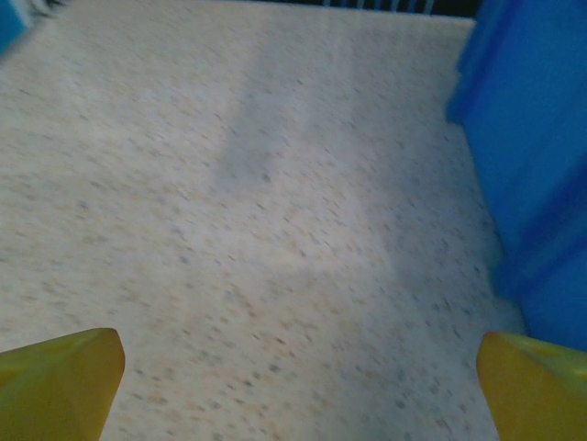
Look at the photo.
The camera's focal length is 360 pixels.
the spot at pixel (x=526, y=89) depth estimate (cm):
17.5
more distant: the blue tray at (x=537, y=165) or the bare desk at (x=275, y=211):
bare desk
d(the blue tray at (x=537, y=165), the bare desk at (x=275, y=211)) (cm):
12.9
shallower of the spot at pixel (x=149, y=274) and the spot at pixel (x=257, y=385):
spot at pixel (x=257, y=385)
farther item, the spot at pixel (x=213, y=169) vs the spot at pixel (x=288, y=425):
spot at pixel (x=213, y=169)
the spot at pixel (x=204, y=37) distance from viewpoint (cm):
31.9
